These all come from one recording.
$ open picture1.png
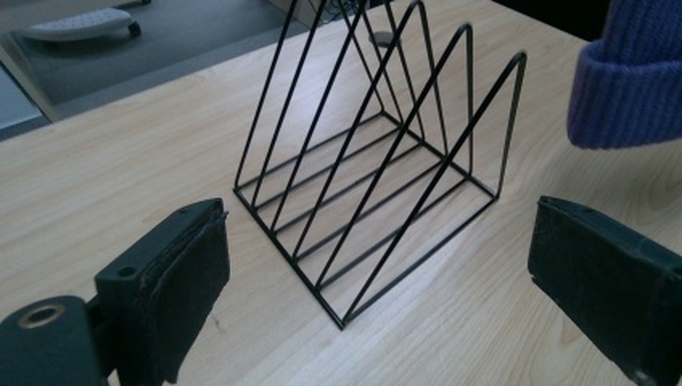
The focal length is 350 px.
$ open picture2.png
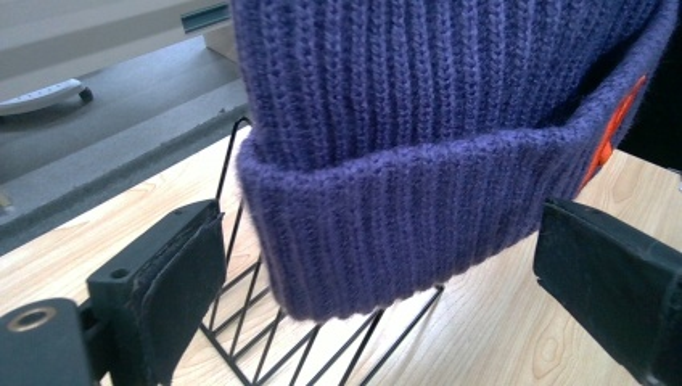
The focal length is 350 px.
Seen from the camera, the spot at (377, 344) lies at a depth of 31.5 centimeters.
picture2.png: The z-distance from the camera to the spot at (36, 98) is 140.3 centimeters.
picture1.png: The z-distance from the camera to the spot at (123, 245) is 28.6 centimeters.
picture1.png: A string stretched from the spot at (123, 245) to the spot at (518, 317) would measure 31.8 centimeters.
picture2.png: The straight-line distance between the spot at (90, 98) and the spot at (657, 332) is 198.5 centimeters.
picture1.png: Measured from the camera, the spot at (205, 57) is 149.9 centimeters away.
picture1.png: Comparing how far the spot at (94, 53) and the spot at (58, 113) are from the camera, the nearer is the spot at (58, 113).
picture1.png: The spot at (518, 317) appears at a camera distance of 26.0 centimeters.
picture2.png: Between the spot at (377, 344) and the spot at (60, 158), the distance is 151.1 centimeters.
